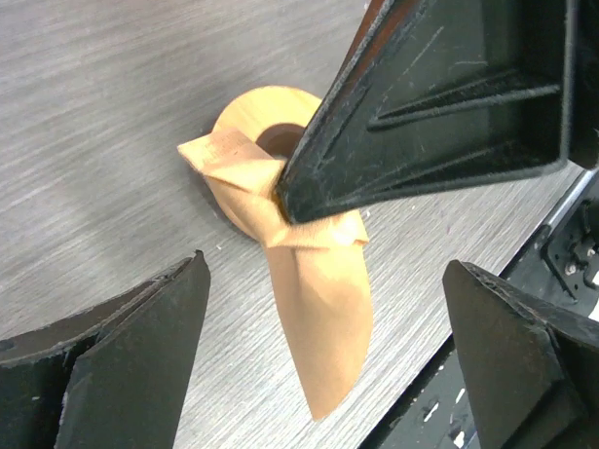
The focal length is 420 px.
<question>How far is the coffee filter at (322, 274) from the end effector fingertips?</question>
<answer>Around 0.9 cm to the coffee filter at (322, 274).</answer>
